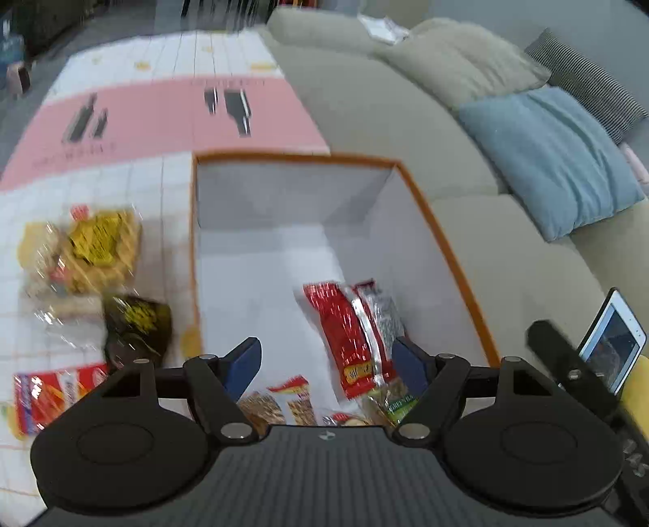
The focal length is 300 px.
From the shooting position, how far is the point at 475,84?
2.206 ft

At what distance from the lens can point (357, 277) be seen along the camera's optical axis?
357 millimetres

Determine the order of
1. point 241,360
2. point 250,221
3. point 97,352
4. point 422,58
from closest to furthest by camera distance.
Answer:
point 241,360
point 97,352
point 250,221
point 422,58

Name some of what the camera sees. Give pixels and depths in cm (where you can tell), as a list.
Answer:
- yellow bag [97, 251]: 22.1 cm
- red snack packet [341, 328]: 29.2 cm
- red-white packet [49, 393]
- silver-red packet [381, 316]: 30.5 cm
- dark bag [138, 324]: 21.9 cm
- orange-rimmed white box [426, 211]: 28.2 cm

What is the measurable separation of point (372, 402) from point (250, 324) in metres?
0.14

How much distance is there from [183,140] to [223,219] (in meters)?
0.20

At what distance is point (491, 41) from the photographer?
66.5cm

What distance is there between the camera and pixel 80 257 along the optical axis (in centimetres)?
21.2

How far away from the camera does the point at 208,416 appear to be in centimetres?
6.5

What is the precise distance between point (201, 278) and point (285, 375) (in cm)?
13.2

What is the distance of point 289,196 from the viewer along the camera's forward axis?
1.036 ft

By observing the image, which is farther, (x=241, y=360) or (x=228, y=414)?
(x=241, y=360)

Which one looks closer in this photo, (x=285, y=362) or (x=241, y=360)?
(x=241, y=360)

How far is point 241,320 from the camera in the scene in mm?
291

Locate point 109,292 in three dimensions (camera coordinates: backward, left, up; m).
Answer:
(-0.227, 0.200, -0.019)

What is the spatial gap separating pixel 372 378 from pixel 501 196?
1.644 feet

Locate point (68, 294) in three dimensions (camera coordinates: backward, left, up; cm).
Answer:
(-21.1, 24.7, -2.2)

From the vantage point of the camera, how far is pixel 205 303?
287 mm
